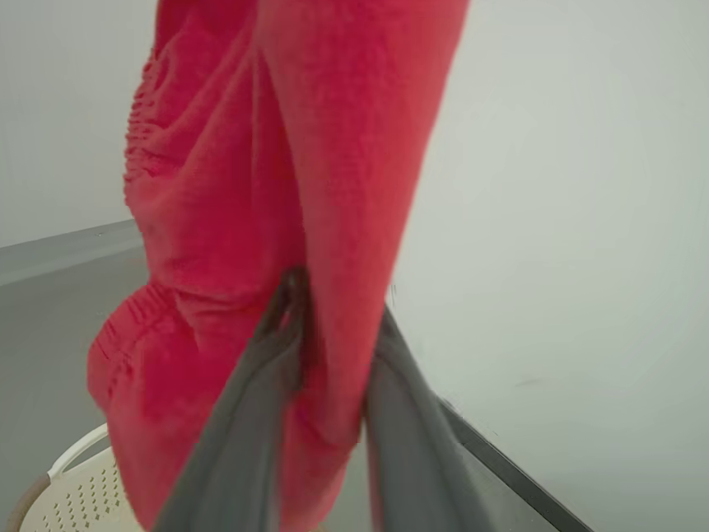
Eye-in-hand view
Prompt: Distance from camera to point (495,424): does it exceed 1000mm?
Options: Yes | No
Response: No

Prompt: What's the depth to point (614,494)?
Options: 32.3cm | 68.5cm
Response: 68.5cm

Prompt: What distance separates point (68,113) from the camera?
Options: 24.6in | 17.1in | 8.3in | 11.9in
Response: 24.6in

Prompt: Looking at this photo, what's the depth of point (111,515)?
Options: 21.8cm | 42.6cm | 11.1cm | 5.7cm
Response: 42.6cm

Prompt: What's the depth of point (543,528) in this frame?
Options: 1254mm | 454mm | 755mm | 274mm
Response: 755mm

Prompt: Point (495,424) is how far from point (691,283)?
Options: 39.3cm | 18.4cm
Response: 39.3cm

